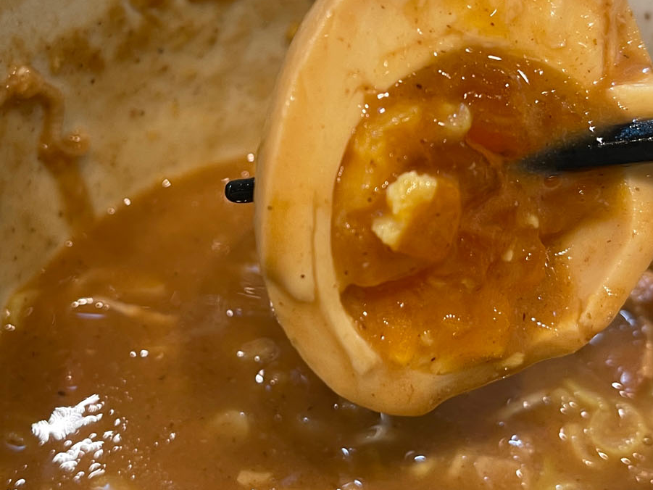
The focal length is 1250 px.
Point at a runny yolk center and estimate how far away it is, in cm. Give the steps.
Pixel: (464, 209)
Opposite edges: (409, 364), (517, 59)
Span in pixels = √((517 − 409)² + (364 − 59)²) = 324 px
Real span ≈ 3.2 cm
Distance = focal length × real span / span in pixels = 1250 × 3.2 / 324 = 12.3 cm
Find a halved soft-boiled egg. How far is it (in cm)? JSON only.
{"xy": [450, 148], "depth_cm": 12.2}
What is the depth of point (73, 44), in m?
0.148
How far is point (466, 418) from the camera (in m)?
0.141
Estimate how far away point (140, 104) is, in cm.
16.1
